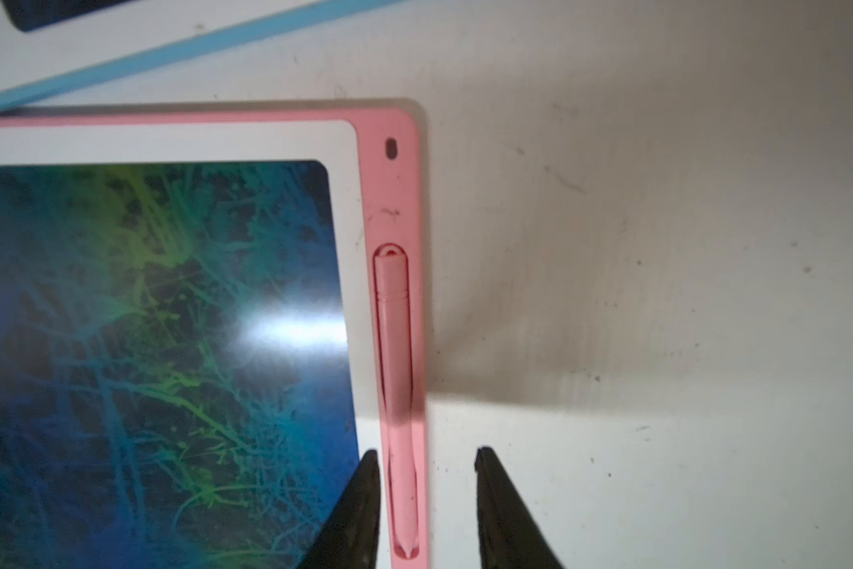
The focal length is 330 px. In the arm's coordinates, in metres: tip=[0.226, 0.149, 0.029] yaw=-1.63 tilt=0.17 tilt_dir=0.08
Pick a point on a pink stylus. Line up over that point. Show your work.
Pink stylus: at (389, 257)
Spot straight below the gripper: (422, 425)
Offset right in the image ≈ -0.010 m
Offset up in the image ≈ 0.056 m
Image right, in the arm's axes = (cos(yaw), sin(yaw)) = (cos(-1.63), sin(-1.63)) = (-0.059, -0.998)
Image up, in the arm's axes = (-sin(yaw), cos(yaw)) = (0.998, -0.059)
Move = offset right * image right + offset up * image up = -0.010 * (-0.059, -0.998) + 0.056 * (0.998, -0.059) = (0.056, 0.007) m
New position = tip + move = (0.226, 0.149) + (0.056, 0.007) = (0.282, 0.156) m
Length of the move = sqrt(0.056^2 + 0.007^2) = 0.056 m
Lined up before moving (within 0.02 m)? 0.056 >= 0.02, so no
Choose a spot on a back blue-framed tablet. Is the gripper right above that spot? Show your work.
Back blue-framed tablet: at (35, 35)
Spot straight below the gripper: (422, 425)
Offset right in the image ≈ -0.096 m
Offset up in the image ≈ 0.108 m
Image right, in the arm's axes = (cos(yaw), sin(yaw)) = (cos(-1.63), sin(-1.63)) = (-0.059, -0.998)
Image up, in the arm's axes = (-sin(yaw), cos(yaw)) = (0.998, -0.059)
Move = offset right * image right + offset up * image up = -0.096 * (-0.059, -0.998) + 0.108 * (0.998, -0.059) = (0.113, 0.089) m
New position = tip + move = (0.226, 0.149) + (0.113, 0.089) = (0.339, 0.238) m
Length of the move = sqrt(0.113^2 + 0.089^2) = 0.144 m
Lined up (within 0.02 m)? 0.144 >= 0.02, so no
